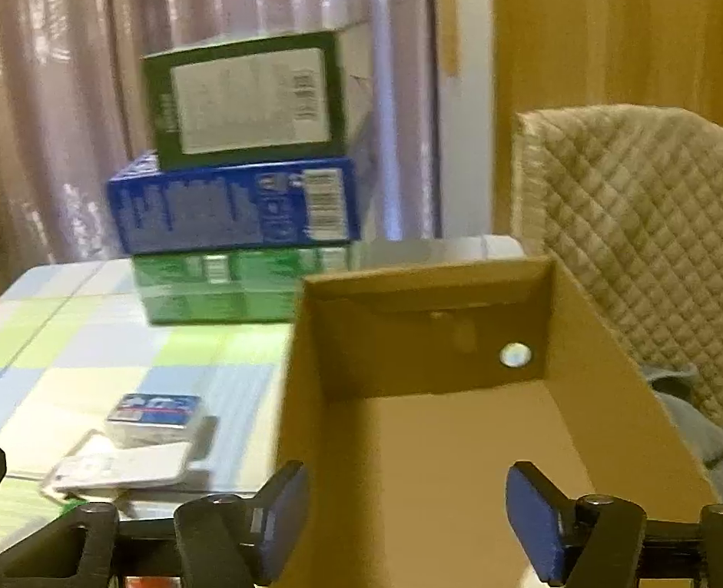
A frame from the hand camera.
Measured from the camera, the spot at pixel x=109, y=22 sits behind the small blue-and-white box located at x=157, y=412 by 91 cm.
Measured from the camera, the spot at pixel x=291, y=11 sits behind the spot at pixel x=493, y=51 by 72 cm.
Measured from the camera, the spot at pixel x=235, y=329 sits behind the open cardboard box located at x=449, y=412 by 16 cm.
Measured from the camera, the spot at pixel x=85, y=243 sits behind the spot at pixel x=185, y=71 by 122 cm.
Measured point to point, the open cardboard box located at x=449, y=412 and the small blue-and-white box located at x=157, y=412 are 26 cm apart.
